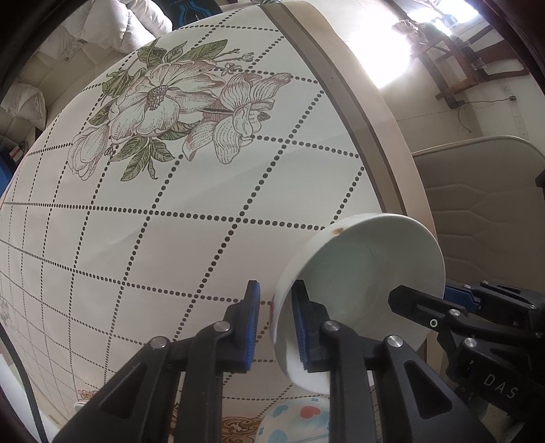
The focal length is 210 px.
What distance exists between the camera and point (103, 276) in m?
0.125

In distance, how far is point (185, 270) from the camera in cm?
13.4

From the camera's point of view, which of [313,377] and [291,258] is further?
[291,258]

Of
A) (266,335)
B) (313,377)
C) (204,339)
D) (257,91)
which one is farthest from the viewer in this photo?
(266,335)

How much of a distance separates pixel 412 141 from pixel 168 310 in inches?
50.70

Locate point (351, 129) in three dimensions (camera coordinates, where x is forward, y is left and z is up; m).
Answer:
(0.137, -0.058, 0.077)

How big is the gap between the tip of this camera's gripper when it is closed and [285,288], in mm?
44

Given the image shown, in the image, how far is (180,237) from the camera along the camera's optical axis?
0.431 feet

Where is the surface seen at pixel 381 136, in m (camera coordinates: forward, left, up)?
(0.141, -0.087, 0.077)

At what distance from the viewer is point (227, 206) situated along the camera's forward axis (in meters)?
0.133

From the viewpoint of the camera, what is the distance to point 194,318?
0.139 meters

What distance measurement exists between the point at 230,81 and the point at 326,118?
0.076 meters

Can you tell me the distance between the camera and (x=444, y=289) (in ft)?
0.346

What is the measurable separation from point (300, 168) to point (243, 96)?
0.220 ft

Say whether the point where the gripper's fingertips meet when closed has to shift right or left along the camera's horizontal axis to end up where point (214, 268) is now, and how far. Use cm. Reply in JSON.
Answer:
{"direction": "left", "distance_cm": 4.0}

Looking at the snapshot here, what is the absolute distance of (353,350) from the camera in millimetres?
62

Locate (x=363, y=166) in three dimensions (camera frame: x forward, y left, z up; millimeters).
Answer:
(142, -67, 49)

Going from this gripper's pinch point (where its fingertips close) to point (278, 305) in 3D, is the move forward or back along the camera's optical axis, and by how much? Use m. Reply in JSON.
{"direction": "back", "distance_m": 0.042}

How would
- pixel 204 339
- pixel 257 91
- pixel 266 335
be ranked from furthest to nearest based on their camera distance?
pixel 266 335 > pixel 257 91 > pixel 204 339

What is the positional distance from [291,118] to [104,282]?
19.4 cm

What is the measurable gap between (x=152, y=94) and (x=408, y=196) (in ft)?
0.735

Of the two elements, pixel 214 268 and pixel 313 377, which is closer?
pixel 313 377

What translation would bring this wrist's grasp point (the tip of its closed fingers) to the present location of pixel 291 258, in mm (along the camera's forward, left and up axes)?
(12, -12, 16)

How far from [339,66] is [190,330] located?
24.6 centimetres

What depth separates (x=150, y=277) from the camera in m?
0.131

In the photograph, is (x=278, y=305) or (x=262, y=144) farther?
(x=262, y=144)

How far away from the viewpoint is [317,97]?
132mm
